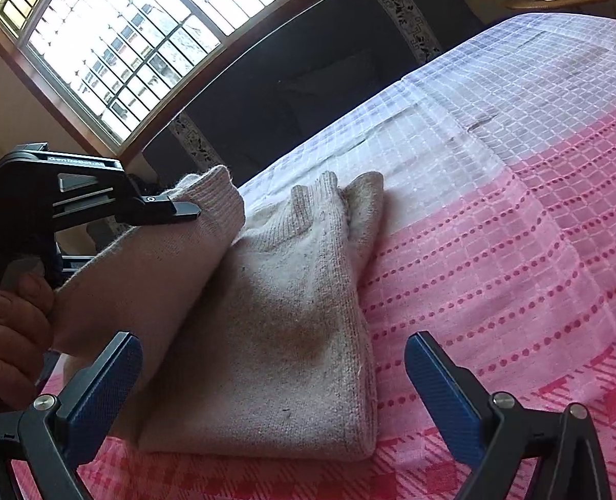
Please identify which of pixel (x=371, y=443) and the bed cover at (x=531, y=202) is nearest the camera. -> pixel (x=371, y=443)
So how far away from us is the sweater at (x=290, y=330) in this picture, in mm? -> 176 millimetres
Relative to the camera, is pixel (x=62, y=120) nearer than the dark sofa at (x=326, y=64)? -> no
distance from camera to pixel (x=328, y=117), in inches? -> 41.3 inches
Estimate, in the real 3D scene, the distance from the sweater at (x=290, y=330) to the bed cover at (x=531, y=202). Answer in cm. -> 16.1 centimetres
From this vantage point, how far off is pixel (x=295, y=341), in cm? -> 17.1 centimetres
